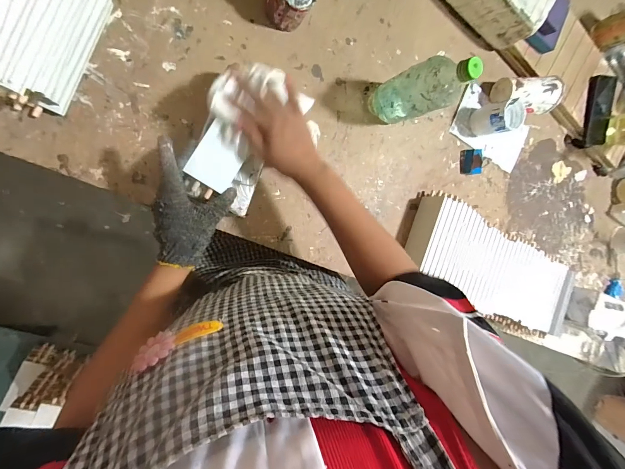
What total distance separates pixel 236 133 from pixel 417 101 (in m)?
0.307

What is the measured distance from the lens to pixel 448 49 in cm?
65.6

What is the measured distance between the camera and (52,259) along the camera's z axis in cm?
107.7

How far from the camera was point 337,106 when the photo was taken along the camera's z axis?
581 millimetres

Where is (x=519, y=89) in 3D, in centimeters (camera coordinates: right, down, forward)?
(47.0, -33.0, 68.9)

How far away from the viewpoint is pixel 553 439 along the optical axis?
0.641ft

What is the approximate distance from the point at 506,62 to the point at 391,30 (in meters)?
0.322

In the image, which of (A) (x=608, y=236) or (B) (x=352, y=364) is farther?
(A) (x=608, y=236)

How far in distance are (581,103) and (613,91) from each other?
0.180 metres

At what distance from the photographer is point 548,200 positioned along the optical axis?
0.894 metres

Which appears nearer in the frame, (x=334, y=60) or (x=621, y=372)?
(x=334, y=60)

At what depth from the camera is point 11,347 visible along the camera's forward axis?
3.359 ft

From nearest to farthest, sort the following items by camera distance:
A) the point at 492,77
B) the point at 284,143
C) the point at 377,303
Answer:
the point at 377,303, the point at 284,143, the point at 492,77

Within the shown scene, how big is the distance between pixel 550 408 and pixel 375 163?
0.496 metres

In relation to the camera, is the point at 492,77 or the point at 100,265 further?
the point at 100,265

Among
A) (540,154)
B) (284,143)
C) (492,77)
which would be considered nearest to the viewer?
(284,143)

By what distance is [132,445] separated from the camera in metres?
0.185

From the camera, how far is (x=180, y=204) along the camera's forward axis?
0.397m

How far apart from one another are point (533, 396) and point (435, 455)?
86 millimetres

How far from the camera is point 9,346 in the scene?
1021mm

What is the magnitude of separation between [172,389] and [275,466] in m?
0.094

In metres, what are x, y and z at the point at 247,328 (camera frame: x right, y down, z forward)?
(-0.057, 0.081, 0.260)

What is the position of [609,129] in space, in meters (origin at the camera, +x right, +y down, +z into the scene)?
(0.901, -0.319, 0.928)
